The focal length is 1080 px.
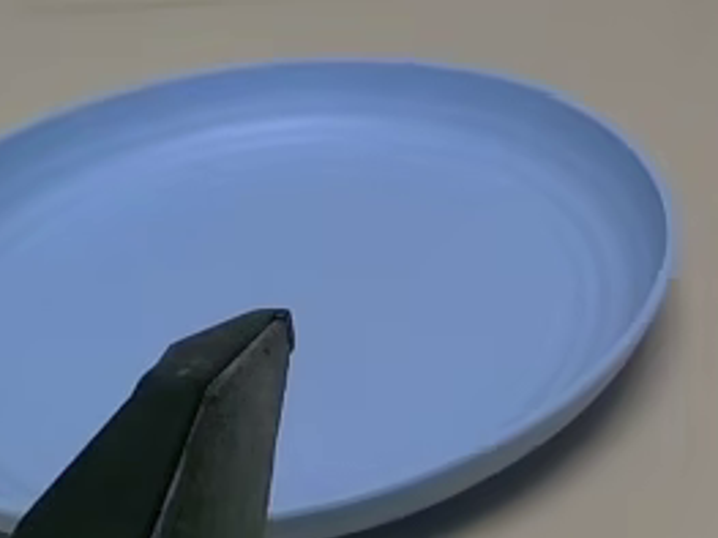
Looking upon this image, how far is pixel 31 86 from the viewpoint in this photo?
406mm

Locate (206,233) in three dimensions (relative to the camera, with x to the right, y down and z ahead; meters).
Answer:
(-0.039, -0.009, 0.290)

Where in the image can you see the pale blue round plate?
[263, 282]

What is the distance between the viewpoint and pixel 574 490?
0.666ft

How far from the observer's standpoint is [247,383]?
0.11m

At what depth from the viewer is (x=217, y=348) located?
108 mm

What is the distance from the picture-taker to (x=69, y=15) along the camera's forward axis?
0.47 meters

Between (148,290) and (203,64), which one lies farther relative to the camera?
(203,64)

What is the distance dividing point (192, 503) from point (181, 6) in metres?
0.40

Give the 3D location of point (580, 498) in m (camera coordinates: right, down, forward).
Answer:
(0.043, 0.044, 0.201)

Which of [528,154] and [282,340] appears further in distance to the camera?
[528,154]

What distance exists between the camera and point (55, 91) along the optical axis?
398mm

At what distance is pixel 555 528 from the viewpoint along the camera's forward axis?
0.20 m

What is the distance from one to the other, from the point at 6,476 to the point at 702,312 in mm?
154

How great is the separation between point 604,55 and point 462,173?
0.380 feet

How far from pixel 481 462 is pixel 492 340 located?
52 millimetres

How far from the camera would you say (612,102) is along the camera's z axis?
343 millimetres
